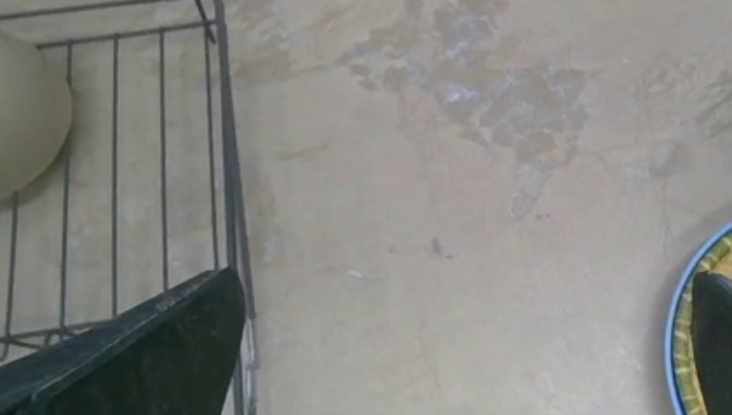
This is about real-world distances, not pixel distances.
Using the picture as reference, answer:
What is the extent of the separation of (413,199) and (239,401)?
0.523 ft

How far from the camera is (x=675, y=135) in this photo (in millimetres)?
481

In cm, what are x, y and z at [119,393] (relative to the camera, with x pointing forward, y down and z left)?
(10.8, 2.4, 3.2)

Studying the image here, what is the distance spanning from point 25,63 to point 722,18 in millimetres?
462

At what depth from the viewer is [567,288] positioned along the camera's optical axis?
464 millimetres

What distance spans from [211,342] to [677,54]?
17.83 inches

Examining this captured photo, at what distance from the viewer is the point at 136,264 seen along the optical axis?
1.659 ft

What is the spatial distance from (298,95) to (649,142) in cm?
24.1

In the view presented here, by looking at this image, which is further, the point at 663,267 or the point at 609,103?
the point at 609,103

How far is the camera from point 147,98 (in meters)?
0.540

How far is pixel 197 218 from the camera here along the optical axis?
510mm

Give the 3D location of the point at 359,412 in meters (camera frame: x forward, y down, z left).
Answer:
(0.462, 0.121, 0.001)

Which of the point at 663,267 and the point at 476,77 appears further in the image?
the point at 476,77

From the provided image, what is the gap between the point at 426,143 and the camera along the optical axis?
504 millimetres

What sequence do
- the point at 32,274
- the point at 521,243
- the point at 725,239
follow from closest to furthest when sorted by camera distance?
the point at 725,239
the point at 521,243
the point at 32,274

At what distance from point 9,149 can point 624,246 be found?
37.8 cm

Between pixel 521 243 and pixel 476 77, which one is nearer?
pixel 521 243

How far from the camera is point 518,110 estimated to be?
0.502m

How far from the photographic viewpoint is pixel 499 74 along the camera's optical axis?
0.512 metres

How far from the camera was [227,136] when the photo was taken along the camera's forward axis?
1.553 feet

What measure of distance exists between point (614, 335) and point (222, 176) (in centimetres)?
27.3

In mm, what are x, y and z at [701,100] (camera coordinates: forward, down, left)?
(486, -73, -231)

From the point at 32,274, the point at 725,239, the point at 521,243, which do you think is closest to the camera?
the point at 725,239
